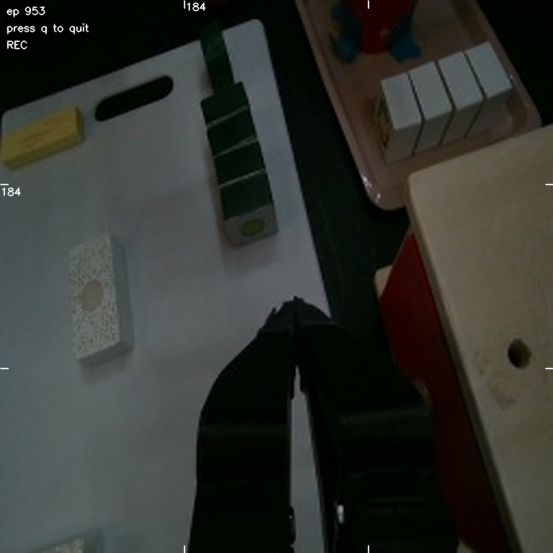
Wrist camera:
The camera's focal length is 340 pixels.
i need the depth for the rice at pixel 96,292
0.266 m

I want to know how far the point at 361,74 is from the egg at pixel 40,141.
0.315 m

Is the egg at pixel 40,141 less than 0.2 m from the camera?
no

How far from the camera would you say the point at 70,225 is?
0.310 m

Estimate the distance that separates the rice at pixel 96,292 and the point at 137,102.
0.161 m

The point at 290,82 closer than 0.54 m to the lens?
yes

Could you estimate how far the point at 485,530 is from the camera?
0.149 m

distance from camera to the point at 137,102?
0.341 m

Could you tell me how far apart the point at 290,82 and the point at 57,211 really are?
0.238 m

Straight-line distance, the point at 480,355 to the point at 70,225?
0.329 m

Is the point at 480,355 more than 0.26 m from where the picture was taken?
no

